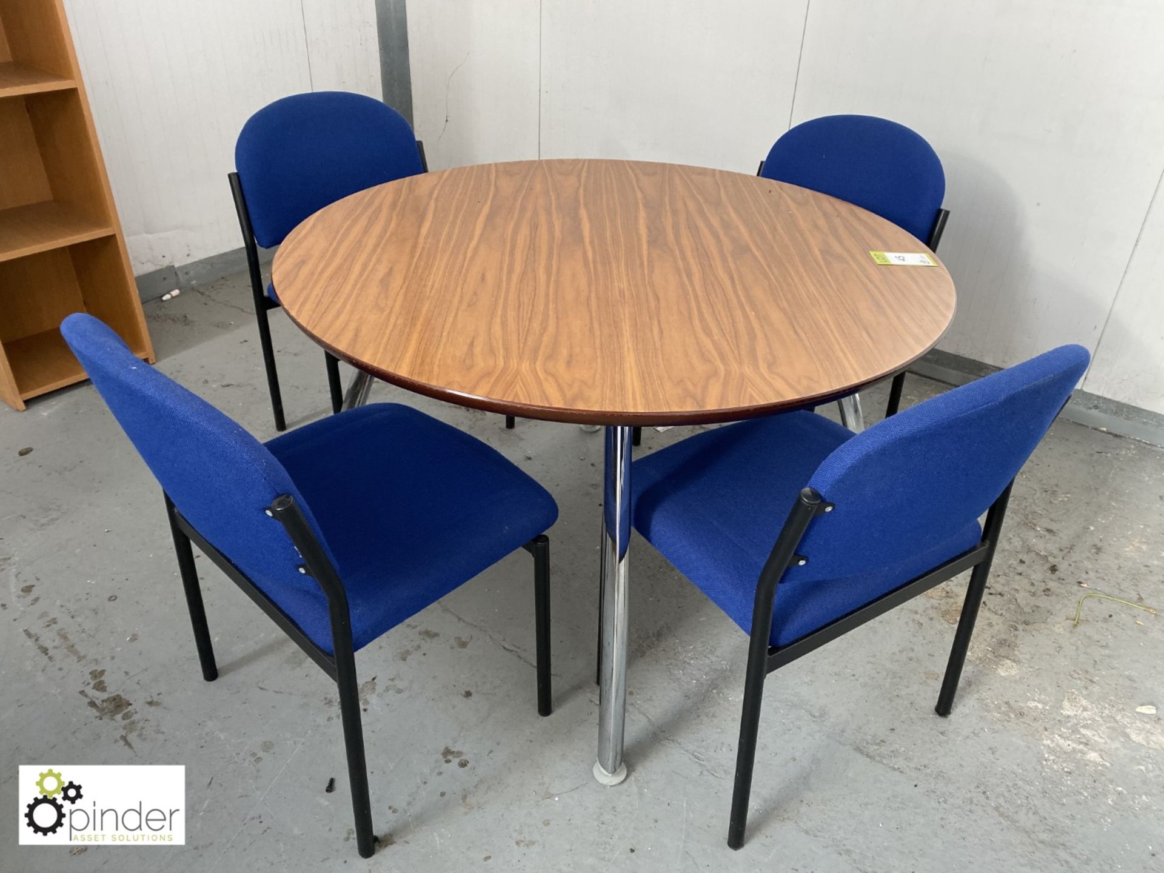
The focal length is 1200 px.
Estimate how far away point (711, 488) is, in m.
1.82
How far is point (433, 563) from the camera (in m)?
1.69
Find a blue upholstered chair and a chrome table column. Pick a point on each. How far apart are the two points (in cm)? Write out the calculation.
Blue upholstered chair: at (326, 519), depth ≈ 175.4 cm
Chrome table column: at (615, 605), depth ≈ 180.1 cm
Difference across the image ≈ 44.2 cm
Depth difference = 180.1 - 175.4 = 4.7 cm
Distance = √(difference across the image² + depth difference²) = √(44.2² + 4.7²) = 44.4 cm
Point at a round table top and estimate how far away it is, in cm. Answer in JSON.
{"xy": [609, 290], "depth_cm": 182.9}
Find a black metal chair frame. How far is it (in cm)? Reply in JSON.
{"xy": [340, 631], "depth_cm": 157.3}
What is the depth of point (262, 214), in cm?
248.5
